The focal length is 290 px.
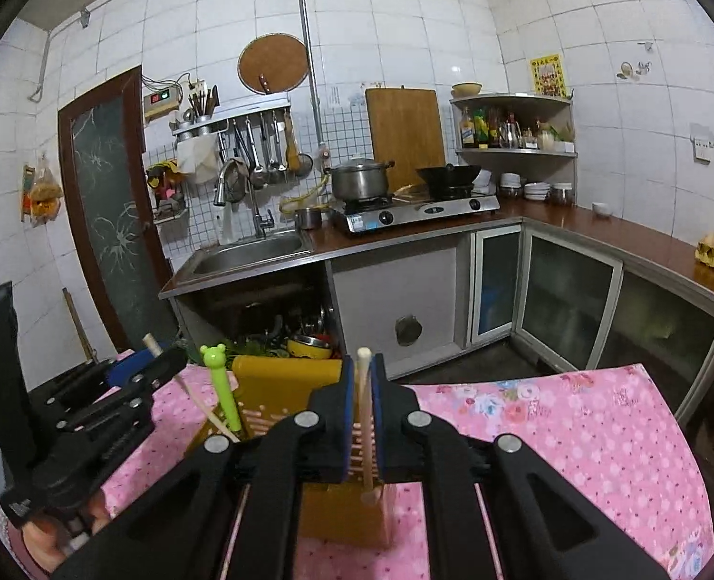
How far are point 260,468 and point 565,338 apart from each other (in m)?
1.399

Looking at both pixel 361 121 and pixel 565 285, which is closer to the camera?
pixel 565 285

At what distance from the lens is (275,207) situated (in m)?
1.371

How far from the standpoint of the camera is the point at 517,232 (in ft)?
3.849

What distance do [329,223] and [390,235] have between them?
1.458ft

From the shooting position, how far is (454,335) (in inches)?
54.71

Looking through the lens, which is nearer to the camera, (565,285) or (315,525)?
(315,525)

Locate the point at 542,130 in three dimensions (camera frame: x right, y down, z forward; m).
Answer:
(1.029, -0.884, 1.211)

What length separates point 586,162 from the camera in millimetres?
1129

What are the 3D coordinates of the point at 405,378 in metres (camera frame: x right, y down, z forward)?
(0.234, 0.427, 1.360)

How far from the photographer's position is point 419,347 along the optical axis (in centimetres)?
134.3

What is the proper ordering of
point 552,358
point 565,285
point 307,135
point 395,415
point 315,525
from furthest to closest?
point 307,135, point 552,358, point 565,285, point 315,525, point 395,415

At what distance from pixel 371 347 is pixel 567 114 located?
1.674 metres

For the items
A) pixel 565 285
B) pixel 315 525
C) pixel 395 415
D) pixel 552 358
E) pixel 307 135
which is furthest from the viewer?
pixel 307 135

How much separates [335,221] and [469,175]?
0.651m

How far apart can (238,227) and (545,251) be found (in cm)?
146.2

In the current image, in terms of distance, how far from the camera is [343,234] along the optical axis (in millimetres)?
1162

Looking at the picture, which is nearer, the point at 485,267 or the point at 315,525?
the point at 315,525

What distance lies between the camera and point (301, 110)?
4.078 feet

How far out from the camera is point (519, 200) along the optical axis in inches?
57.90

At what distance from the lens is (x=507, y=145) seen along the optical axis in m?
1.288

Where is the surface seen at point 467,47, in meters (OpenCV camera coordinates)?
(0.702, -1.549, 1.291)

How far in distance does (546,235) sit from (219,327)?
59.57 inches
